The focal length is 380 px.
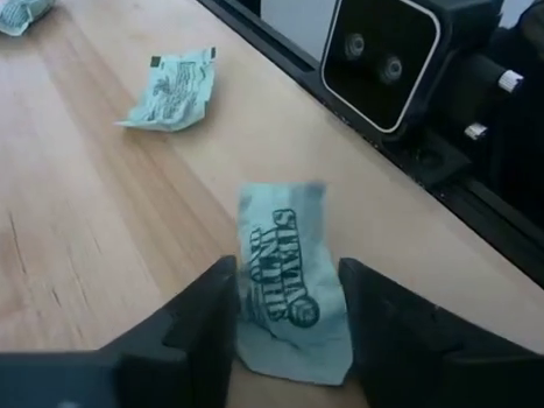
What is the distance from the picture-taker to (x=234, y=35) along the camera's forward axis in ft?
0.659

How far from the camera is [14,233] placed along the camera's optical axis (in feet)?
0.379

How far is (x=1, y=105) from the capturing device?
0.154m

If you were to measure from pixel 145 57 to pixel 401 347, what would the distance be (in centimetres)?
17.3

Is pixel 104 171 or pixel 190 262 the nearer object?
pixel 190 262

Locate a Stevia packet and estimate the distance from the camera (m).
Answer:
(283, 281), 0.096 m

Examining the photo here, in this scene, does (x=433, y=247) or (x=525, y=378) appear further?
(x=433, y=247)

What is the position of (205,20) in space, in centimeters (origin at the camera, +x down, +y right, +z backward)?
(-10.3, -3.7, -21.0)

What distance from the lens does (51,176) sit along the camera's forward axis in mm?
131

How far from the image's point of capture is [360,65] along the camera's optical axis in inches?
5.36

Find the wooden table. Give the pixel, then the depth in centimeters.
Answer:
(30, 229), 11.7 centimeters

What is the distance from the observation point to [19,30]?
183 mm

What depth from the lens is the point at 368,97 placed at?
5.43 inches

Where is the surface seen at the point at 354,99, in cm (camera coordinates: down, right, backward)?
(-3.9, 3.1, -14.4)

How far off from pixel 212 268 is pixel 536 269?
0.099m

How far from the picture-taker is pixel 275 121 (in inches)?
6.20

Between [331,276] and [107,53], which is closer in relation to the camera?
[331,276]

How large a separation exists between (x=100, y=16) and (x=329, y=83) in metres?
0.143

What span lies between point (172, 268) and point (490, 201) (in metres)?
0.110
